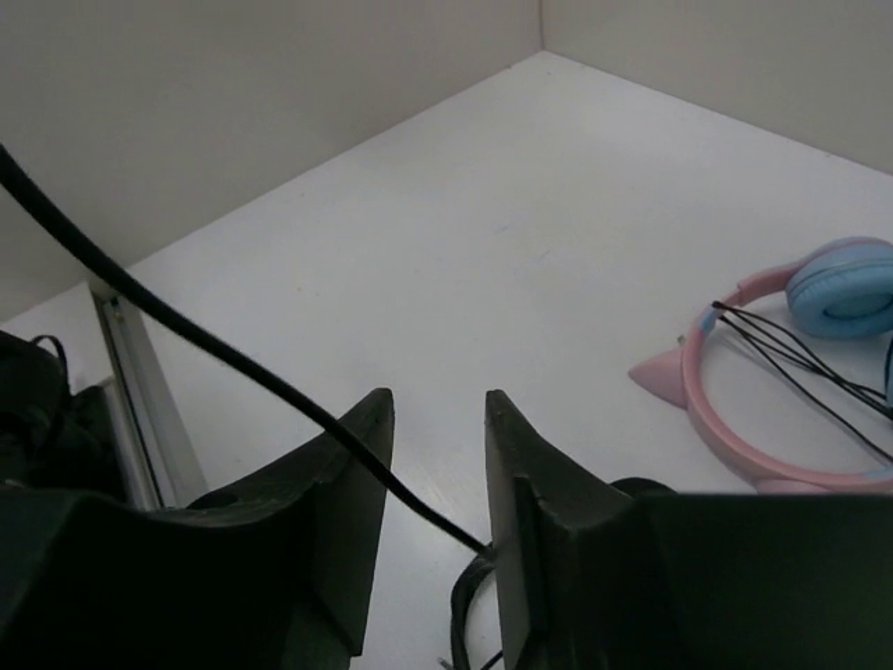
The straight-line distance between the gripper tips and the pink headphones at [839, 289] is 36.6 centimeters.
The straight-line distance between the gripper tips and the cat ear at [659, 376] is 32.0 centimeters.
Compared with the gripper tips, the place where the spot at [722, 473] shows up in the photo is lower.
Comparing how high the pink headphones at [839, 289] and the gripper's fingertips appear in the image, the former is higher.
